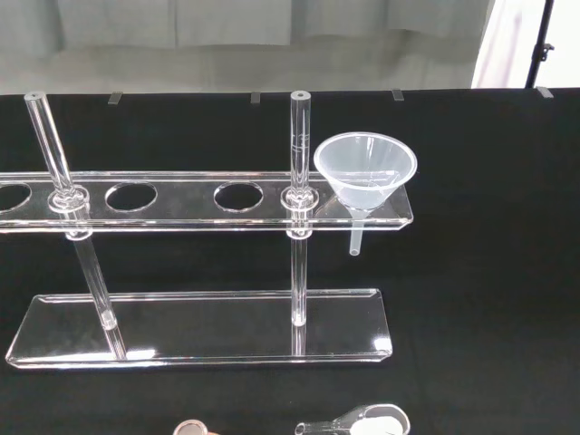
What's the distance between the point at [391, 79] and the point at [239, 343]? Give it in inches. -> 31.7
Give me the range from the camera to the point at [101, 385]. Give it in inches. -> 22.3
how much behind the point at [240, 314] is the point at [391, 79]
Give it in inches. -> 23.0
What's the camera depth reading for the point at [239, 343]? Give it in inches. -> 23.8
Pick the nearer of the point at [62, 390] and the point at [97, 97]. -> point at [62, 390]
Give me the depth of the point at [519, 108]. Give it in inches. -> 39.9
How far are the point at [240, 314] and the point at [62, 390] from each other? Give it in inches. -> 7.7
